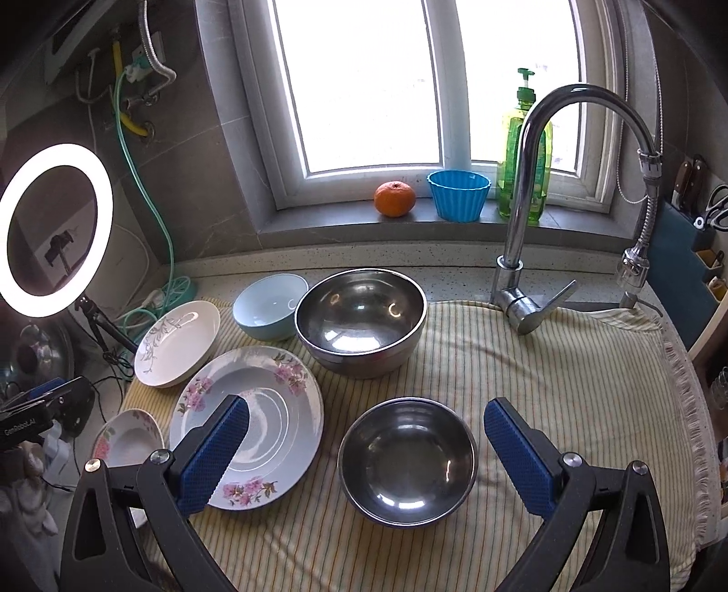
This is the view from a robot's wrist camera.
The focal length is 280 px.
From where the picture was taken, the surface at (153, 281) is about 0.589 meters away.
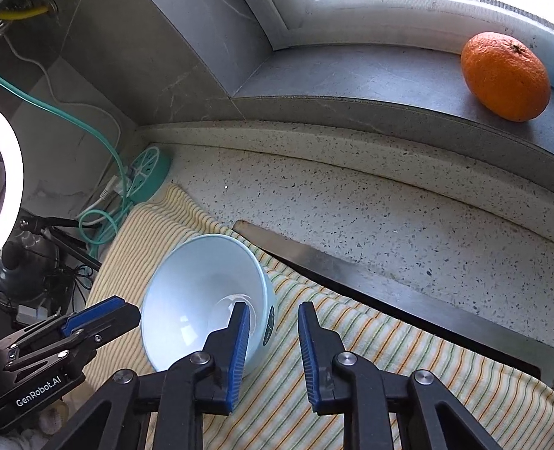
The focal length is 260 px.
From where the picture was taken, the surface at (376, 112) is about 0.189 meters away.
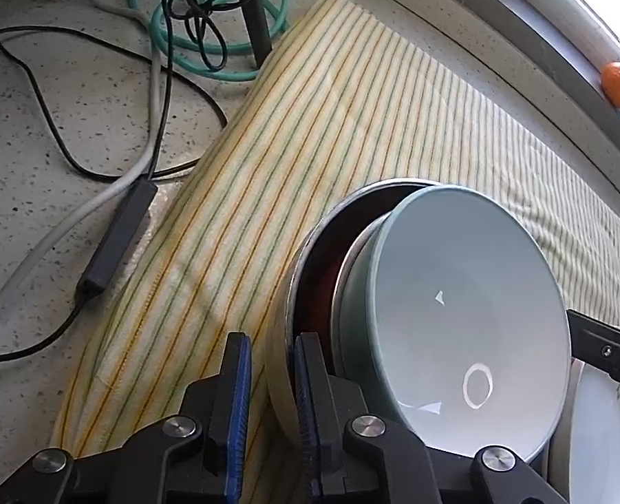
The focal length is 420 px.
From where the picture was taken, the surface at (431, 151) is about 0.308 meters away.
